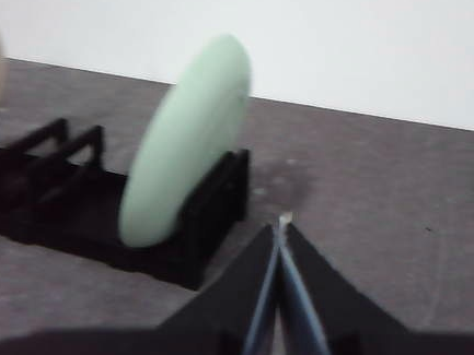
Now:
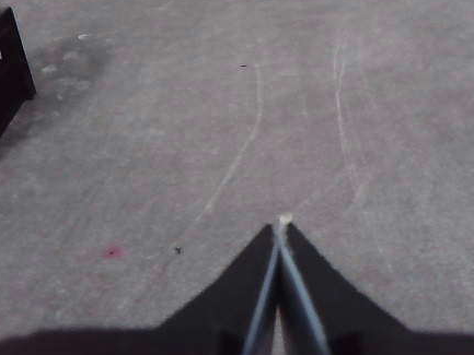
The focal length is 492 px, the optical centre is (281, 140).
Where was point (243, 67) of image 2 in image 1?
[428, 231]
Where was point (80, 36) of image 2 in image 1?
[288, 161]
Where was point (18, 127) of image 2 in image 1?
[229, 249]
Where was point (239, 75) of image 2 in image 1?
[422, 240]
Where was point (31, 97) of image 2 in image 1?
[241, 219]
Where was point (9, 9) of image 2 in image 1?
[247, 150]
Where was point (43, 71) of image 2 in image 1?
[254, 192]
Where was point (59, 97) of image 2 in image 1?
[264, 224]
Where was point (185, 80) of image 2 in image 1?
[371, 232]
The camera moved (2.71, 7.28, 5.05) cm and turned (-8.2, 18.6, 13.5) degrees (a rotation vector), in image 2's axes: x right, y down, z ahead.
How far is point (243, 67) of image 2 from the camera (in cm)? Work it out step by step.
Match in image 1: (428, 231)
Lens distortion: small
Without the rotation = (428, 231) rotated by (8.2, -18.6, -13.5) degrees = (272, 141)
Shift in y = 141 - 67 = 74 px
Pixels from centre = 141 - 140 = 1 px
Depth = (focal length · move down - pixels from centre · move ahead) / shift = (492 · 7.28 - 1 · 5.05) / 74 = (3581.76 - 5.05) / 74 = 3576.71 / 74 = 48.3 cm
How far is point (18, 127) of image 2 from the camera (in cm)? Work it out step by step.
Match in image 1: (229, 249)
Lens distortion: small
Without the rotation = (229, 249) rotated by (8.2, -18.6, -13.5) degrees = (82, 212)
Shift in y = 212 - 127 = 85 px
Pixels from centre = 212 - 140 = 72 px
Depth = (focal length · move down - pixels from centre · move ahead) / shift = (492 · 7.28 - 72 · 5.05) / 85 = (3581.76 - 363.6) / 85 = 3218.16 / 85 = 37.9 cm
